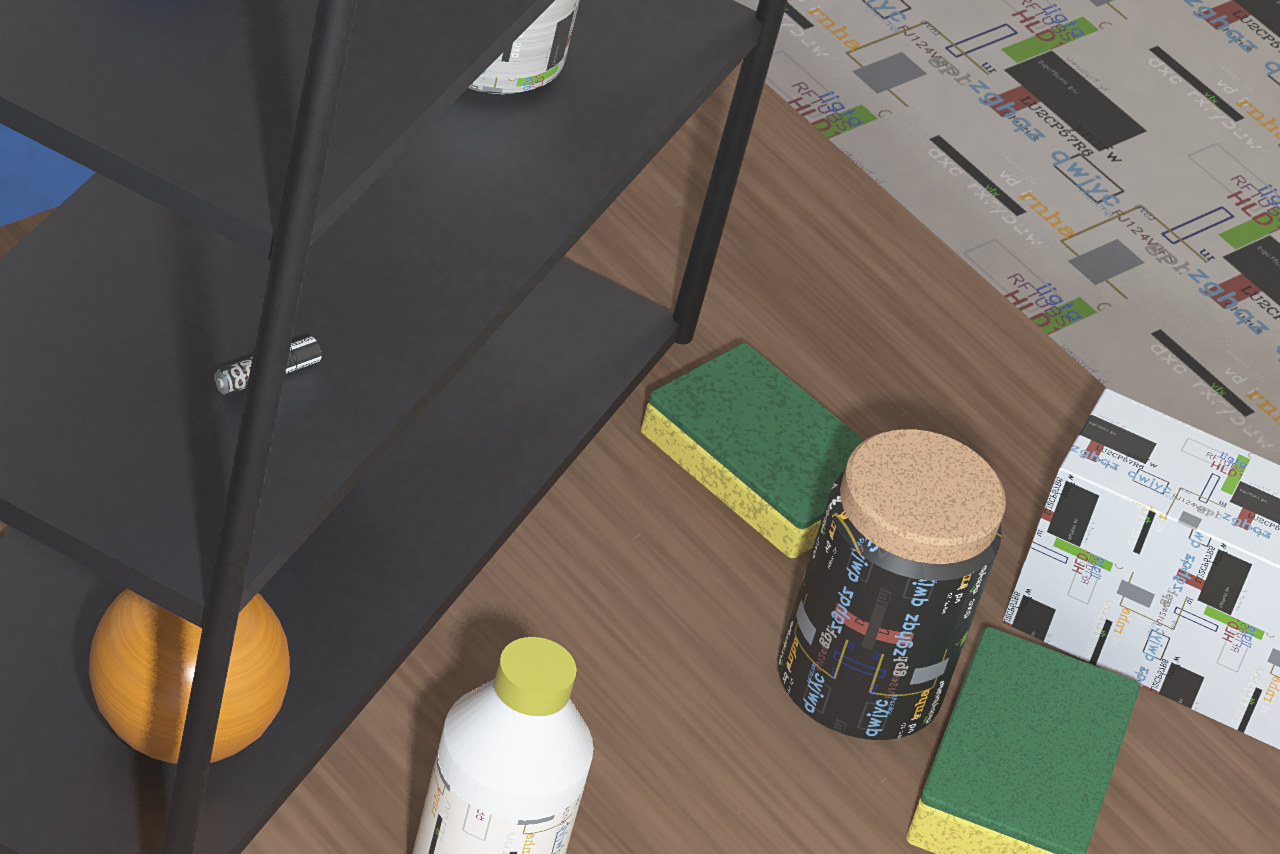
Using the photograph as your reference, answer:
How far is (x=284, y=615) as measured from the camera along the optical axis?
180.4 centimetres

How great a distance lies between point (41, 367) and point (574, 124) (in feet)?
0.939

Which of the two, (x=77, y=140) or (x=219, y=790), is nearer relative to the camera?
(x=77, y=140)

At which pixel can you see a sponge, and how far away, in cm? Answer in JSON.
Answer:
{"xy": [754, 443], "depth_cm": 192.1}

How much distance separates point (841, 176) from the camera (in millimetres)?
2117

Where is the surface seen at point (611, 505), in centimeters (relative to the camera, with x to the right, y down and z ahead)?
(-1.3, 3.6, 191.1)

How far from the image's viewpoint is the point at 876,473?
177.2 cm

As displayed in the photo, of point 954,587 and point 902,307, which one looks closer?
point 954,587

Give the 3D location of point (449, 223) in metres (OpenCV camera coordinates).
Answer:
(-0.078, -0.084, 1.729)

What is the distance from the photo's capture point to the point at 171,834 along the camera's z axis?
5.311 feet

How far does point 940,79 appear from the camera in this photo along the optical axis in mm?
3561

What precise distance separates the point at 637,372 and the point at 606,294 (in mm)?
54

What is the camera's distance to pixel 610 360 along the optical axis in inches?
77.35

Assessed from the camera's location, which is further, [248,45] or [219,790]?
[219,790]

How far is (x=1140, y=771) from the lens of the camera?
185.5 centimetres

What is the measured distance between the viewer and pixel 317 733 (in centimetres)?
175.9

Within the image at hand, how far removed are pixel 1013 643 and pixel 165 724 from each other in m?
0.391

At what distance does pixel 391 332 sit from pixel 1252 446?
5.655 feet
